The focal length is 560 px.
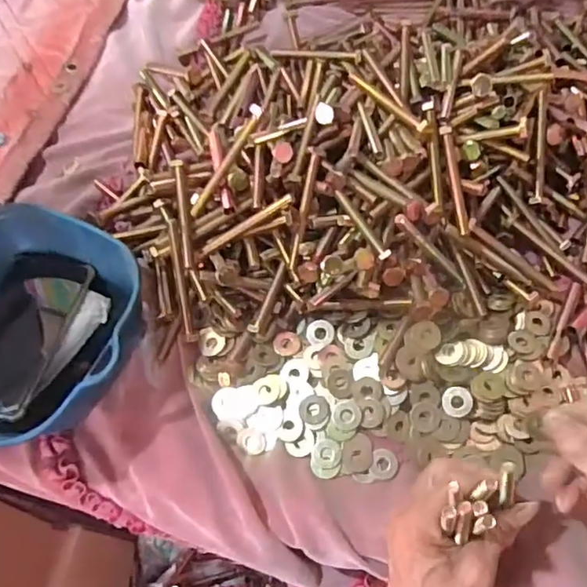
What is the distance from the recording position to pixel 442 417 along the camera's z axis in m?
0.444

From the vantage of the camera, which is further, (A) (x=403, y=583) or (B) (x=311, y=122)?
(B) (x=311, y=122)

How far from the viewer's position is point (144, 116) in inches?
25.50

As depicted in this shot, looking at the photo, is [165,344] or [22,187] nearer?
[165,344]

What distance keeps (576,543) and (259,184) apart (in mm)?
383

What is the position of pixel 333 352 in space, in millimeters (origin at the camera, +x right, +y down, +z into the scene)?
(37, 54, 482)

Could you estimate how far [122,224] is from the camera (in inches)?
23.25

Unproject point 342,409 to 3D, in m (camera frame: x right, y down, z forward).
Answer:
(0.042, 0.099, 0.456)

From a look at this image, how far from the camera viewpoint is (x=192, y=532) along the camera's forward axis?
44.2cm

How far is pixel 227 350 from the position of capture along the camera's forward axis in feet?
1.631

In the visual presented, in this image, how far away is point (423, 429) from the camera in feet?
1.457

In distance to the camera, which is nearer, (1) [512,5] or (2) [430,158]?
(2) [430,158]

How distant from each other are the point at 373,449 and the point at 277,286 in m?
0.163

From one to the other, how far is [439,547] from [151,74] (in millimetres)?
599

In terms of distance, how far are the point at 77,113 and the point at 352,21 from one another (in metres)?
0.334

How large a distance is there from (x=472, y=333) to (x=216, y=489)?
0.823ft

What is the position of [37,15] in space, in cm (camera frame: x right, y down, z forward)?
(-30.5, -32.9, 76.2)

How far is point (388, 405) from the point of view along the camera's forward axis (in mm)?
452

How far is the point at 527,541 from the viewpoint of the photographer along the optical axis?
390mm

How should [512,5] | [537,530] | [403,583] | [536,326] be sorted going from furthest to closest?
[512,5] → [536,326] → [537,530] → [403,583]

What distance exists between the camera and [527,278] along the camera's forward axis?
482mm

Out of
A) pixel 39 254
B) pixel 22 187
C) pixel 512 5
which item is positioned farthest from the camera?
pixel 512 5

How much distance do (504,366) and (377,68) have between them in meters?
0.301
